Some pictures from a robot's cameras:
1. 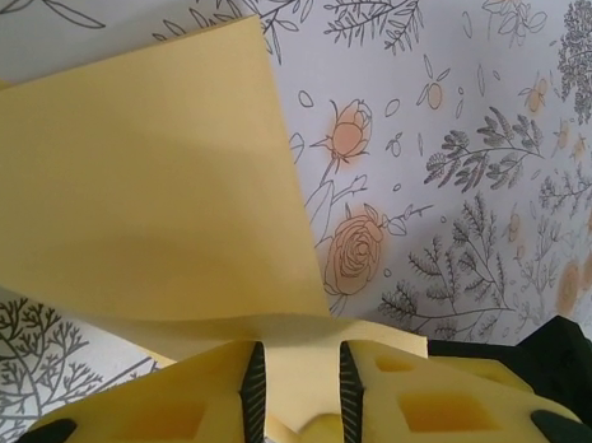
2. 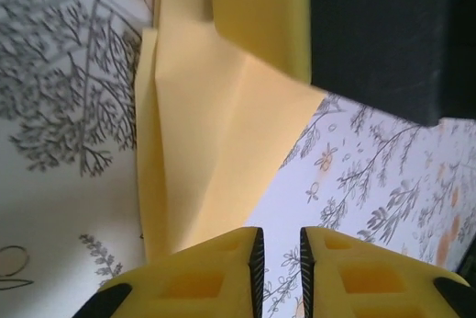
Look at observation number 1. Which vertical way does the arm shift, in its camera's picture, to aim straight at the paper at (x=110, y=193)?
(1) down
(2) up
2
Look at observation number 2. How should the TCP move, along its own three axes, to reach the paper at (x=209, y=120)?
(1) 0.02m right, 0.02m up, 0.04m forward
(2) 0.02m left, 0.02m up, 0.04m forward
2
